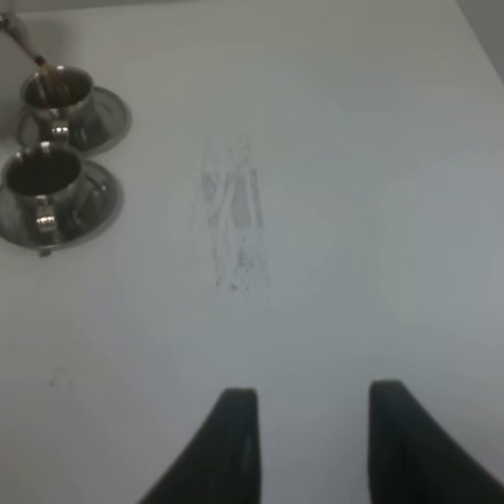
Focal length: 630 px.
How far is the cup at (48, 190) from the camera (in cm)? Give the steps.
Physical span: about 6.9 cm
Opposite edges: (32, 147), (66, 234)
Span in pixels = sqrt((66 - 32)^2 + (234 - 147)^2) = 93 px
Distance = focal length * physical span / span in pixels = 630 * 6.9 / 93 = 46.7 cm
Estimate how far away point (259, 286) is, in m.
0.45
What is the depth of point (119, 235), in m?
0.47
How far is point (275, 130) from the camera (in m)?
0.55
